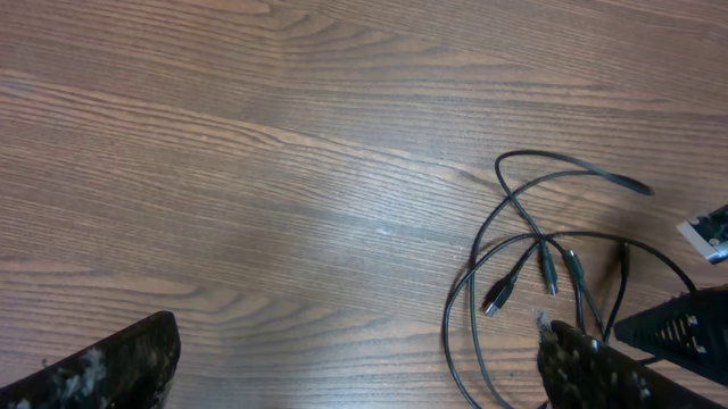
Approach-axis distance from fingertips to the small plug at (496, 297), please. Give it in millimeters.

218

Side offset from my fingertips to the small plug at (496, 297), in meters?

0.130 to the right

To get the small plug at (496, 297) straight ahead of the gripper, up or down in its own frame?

down

